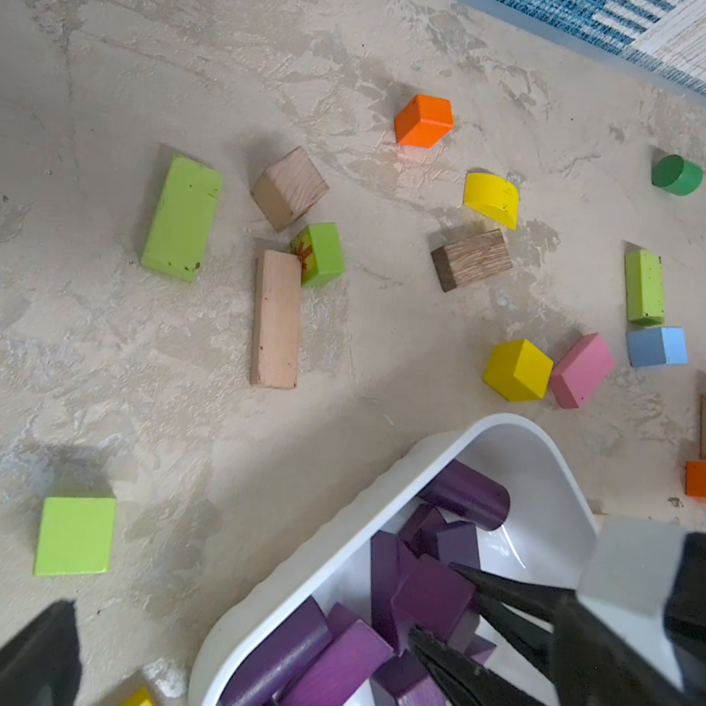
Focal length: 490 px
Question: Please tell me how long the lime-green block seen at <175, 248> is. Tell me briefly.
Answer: It's 2.4 inches long.

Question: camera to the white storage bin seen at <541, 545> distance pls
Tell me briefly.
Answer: 12.6 inches or so.

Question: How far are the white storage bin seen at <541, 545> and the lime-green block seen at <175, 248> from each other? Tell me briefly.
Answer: I'd say 11.4 inches.

